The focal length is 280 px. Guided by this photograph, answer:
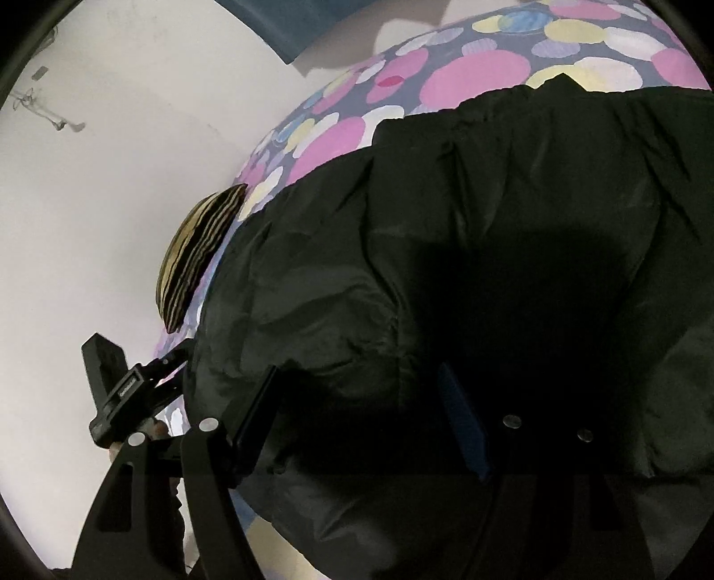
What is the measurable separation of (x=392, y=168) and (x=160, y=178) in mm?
1089

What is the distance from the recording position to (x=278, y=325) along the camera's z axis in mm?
156

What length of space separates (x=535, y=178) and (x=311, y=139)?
0.449 m

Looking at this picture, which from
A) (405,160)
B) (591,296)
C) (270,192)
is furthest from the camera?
(270,192)

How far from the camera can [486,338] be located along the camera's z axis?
11.9 centimetres

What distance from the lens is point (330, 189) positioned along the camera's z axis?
180 millimetres

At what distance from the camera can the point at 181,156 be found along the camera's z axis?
2.716ft

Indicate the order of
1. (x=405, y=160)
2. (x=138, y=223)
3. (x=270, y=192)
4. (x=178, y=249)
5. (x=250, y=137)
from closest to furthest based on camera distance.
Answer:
(x=405, y=160) < (x=270, y=192) < (x=178, y=249) < (x=138, y=223) < (x=250, y=137)

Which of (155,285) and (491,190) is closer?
(491,190)

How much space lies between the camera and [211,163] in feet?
3.057

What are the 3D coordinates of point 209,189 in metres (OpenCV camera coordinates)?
(-0.629, -0.463, 0.950)

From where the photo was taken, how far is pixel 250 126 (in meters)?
0.882

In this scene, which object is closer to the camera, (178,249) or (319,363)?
(319,363)

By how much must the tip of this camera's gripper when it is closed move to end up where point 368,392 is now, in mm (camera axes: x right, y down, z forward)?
(2, 4, -11)

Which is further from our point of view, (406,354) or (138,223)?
(138,223)

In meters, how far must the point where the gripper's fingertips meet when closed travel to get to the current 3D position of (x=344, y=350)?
0.015

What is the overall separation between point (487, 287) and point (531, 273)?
0.024 m

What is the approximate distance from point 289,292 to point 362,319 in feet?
0.174

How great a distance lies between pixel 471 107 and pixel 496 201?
113 mm

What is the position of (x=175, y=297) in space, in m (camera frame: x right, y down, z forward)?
(-0.438, -0.008, 0.544)

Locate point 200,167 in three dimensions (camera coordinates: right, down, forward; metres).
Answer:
(-0.666, -0.554, 0.902)

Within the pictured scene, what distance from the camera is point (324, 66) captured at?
600 millimetres

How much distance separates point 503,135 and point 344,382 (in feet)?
0.597

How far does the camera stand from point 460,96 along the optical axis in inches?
9.12

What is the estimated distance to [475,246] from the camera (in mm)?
135

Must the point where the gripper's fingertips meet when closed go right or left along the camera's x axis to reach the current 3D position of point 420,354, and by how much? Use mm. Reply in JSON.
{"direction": "right", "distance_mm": 25}

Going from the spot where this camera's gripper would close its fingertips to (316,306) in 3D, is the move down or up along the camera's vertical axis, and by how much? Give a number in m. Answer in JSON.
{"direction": "up", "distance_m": 0.034}
